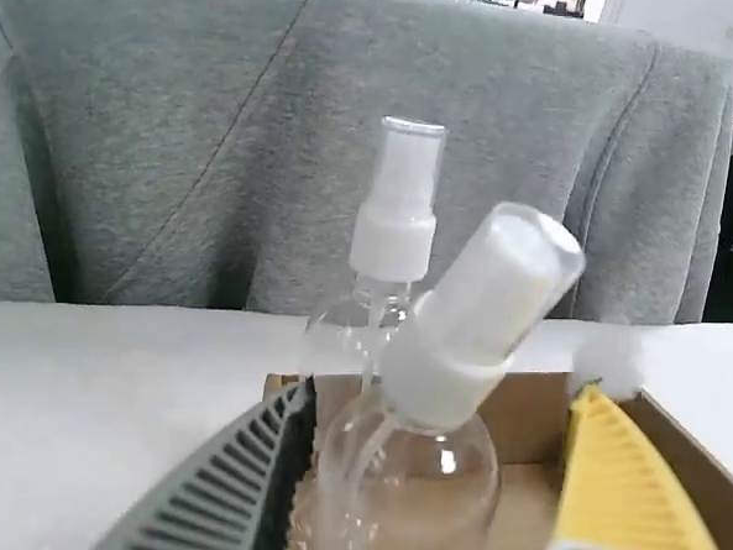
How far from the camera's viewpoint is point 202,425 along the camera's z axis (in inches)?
10.05

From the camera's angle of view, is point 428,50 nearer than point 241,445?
No

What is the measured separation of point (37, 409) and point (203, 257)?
0.433 ft

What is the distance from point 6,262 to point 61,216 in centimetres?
4.0

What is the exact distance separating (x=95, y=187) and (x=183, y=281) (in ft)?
0.247

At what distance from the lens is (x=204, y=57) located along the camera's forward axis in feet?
0.942

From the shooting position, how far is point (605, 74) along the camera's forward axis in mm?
331

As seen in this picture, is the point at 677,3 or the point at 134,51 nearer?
the point at 134,51

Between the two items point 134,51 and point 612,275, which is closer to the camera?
point 134,51

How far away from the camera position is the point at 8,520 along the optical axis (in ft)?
0.654

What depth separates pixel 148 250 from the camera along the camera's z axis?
34.1 cm

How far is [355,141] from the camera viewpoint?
12.43 inches

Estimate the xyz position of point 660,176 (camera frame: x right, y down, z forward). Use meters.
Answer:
(0.194, -0.065, 0.374)

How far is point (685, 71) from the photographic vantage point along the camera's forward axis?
13.52 inches

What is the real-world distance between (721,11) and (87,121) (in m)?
2.312

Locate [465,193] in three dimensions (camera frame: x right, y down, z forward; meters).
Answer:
(0.061, -0.051, 0.349)

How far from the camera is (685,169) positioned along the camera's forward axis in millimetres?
374
